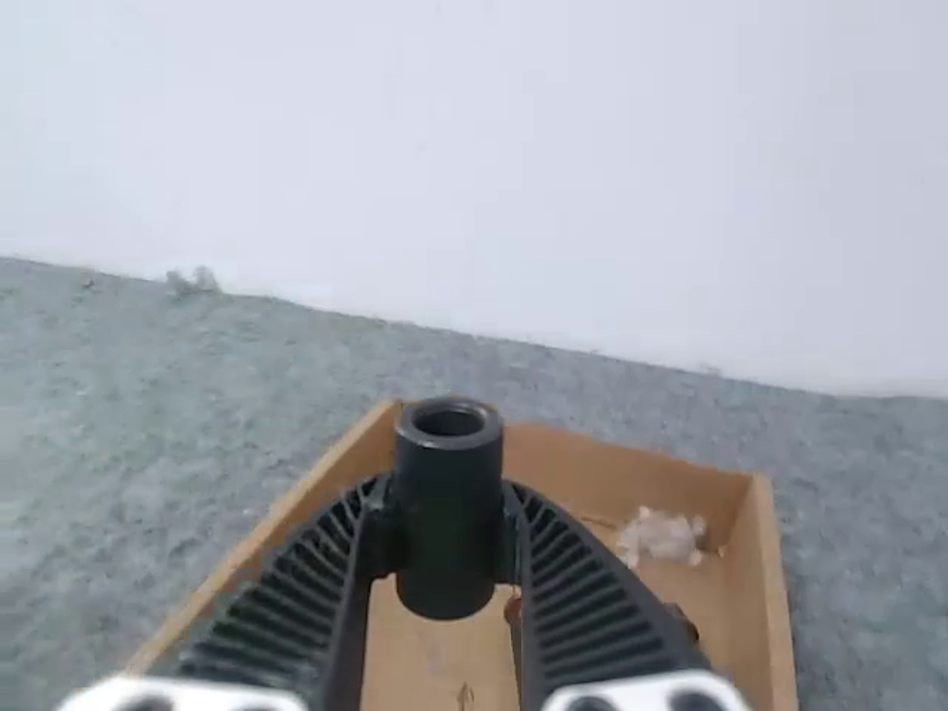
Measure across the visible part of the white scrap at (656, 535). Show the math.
Physical size ≈ 3.4 cm
Opposite edges: (615, 538), (705, 533)
Size in pixels = √((705 − 615)² + (538 − 533)²) = 90 px
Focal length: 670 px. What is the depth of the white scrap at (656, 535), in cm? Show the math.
Distance from the camera = focal length × physical size / size in pixels = 670 × 3.4 / 90 = 25.3 cm
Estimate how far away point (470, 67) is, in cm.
37.7
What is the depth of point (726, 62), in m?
0.34
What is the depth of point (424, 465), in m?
0.11
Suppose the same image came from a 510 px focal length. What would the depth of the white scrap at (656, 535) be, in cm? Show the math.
Distance from the camera = focal length × physical size / size in pixels = 510 × 3.4 / 90 = 19.3 cm
